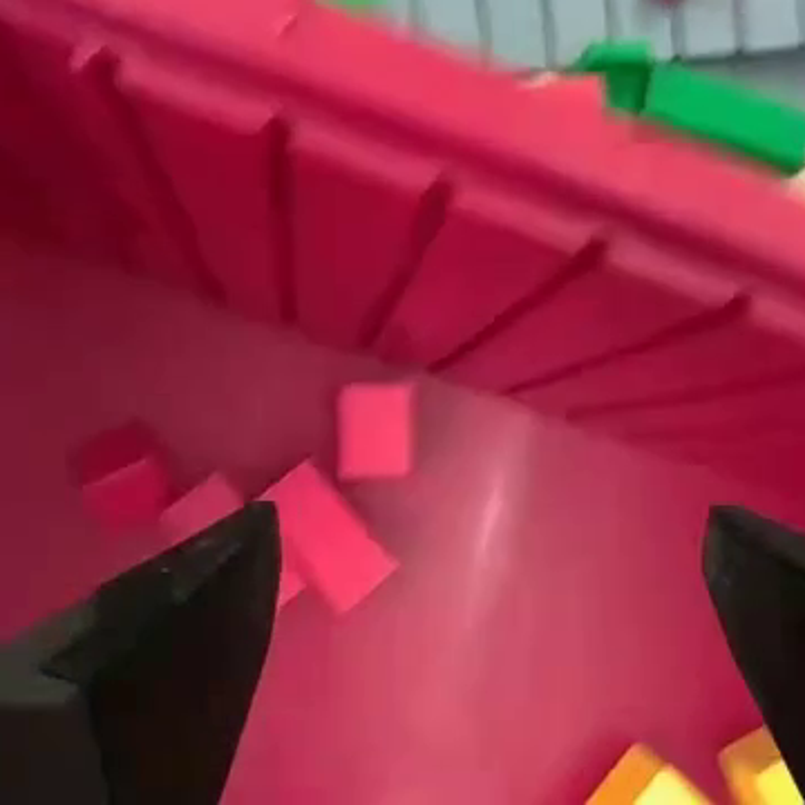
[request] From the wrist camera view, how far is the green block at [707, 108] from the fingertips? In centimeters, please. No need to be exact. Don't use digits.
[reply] Thirty-one centimetres.
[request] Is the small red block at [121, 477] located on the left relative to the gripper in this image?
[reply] Yes.
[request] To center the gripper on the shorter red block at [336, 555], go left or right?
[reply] Left.
